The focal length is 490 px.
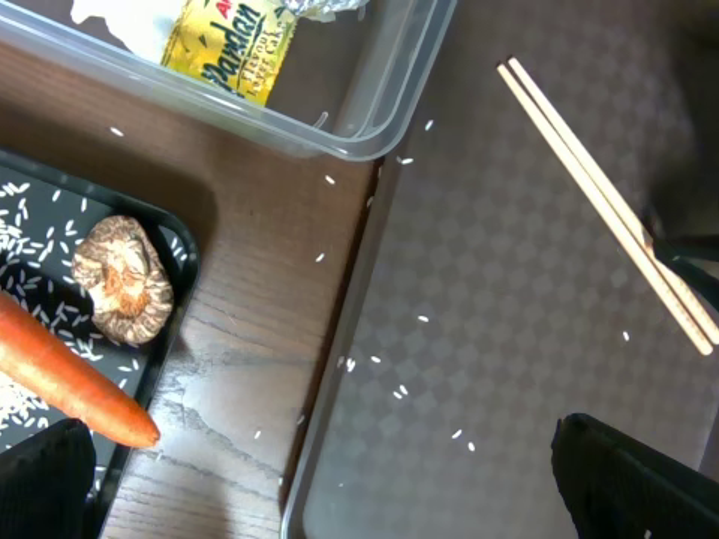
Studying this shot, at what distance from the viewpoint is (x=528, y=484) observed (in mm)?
324

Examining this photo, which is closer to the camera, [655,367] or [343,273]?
[343,273]

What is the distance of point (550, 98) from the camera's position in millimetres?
300

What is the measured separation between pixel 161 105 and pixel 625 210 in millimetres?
286

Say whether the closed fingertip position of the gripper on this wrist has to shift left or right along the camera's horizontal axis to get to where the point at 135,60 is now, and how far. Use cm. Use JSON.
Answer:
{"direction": "left", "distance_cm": 7.0}

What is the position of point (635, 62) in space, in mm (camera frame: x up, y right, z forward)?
(129, 171, 313)

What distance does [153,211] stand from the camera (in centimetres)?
24.2

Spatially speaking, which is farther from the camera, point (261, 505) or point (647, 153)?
point (647, 153)

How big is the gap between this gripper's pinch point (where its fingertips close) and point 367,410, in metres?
0.201

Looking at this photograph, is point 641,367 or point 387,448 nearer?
point 387,448

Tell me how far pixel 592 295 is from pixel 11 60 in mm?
355

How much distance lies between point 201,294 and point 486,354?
0.174 m

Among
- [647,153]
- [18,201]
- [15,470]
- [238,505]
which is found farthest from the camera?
[647,153]

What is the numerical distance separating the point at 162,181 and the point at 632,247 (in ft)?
0.956

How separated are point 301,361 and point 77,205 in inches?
5.71

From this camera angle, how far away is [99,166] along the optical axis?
241 millimetres

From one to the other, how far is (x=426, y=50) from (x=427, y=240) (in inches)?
4.92

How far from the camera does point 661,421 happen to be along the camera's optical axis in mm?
346

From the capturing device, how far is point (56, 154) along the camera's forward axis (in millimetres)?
235

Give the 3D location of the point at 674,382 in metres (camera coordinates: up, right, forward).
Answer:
(-0.077, 0.214, 0.345)

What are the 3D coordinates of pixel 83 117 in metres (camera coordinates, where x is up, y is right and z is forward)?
(0.078, -0.141, 0.237)

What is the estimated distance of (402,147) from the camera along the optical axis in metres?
0.279

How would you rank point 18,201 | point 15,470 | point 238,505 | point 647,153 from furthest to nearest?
point 647,153, point 238,505, point 18,201, point 15,470

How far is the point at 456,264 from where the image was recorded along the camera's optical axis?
29.4 centimetres

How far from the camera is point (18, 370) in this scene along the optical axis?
0.197m

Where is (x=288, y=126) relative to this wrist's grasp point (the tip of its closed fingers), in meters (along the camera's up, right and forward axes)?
(0.085, -0.018, 0.078)

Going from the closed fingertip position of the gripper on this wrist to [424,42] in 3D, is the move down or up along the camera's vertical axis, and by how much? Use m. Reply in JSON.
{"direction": "up", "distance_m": 0.118}
